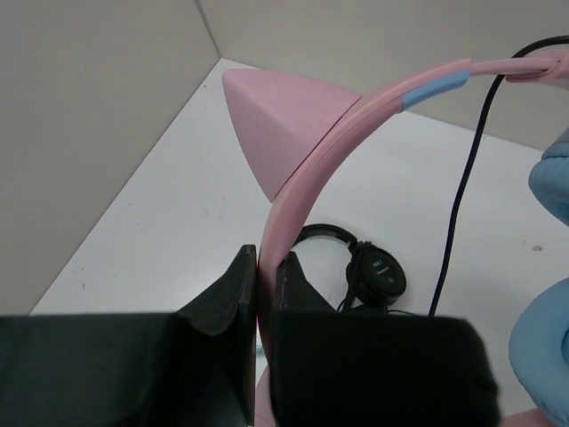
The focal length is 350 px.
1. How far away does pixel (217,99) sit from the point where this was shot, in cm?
About 60.5 centimeters
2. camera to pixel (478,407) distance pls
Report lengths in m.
About 0.029 meters
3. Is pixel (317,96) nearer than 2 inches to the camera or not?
No
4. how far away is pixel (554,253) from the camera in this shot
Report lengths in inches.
About 16.6 inches
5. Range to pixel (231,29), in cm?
About 57.0 centimeters
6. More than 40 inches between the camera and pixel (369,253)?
No
